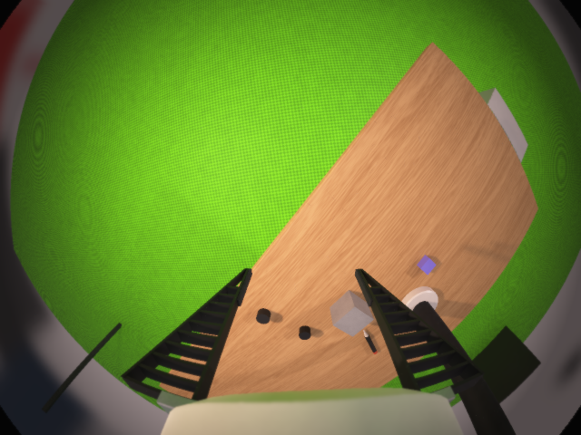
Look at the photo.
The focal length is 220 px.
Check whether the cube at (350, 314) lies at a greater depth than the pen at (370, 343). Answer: No.
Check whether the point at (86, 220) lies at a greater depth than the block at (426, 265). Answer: Yes.
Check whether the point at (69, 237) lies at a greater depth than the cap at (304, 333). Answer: Yes.
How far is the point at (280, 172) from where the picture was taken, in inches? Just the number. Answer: 48.4
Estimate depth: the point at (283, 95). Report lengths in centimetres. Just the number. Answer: 111.4
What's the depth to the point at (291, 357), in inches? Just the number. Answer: 17.0
